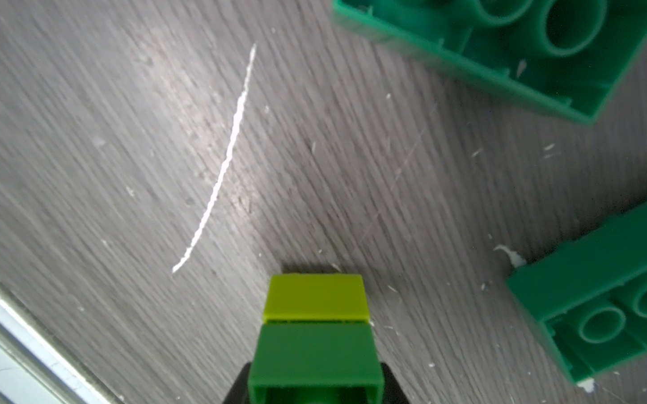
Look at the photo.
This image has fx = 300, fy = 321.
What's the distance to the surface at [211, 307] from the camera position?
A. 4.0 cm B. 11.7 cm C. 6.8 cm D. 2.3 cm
B.

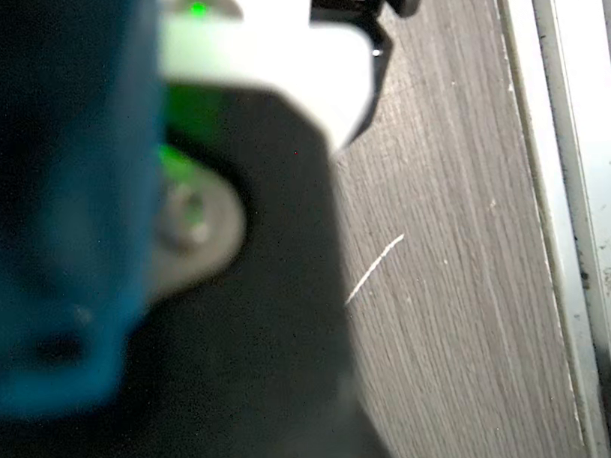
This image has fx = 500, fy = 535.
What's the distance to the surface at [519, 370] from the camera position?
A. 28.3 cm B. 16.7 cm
A.

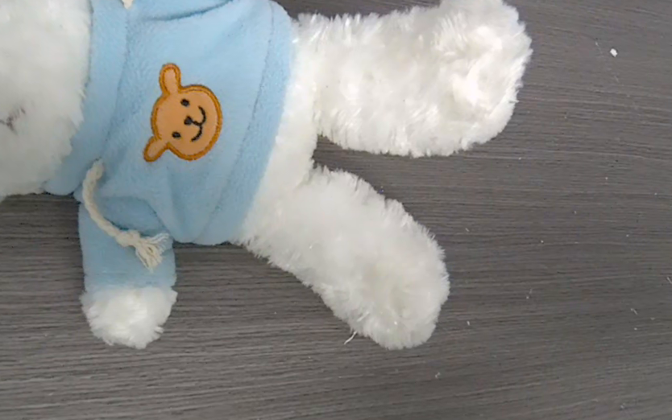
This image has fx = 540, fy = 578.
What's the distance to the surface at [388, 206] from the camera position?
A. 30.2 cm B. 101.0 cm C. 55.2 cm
A.

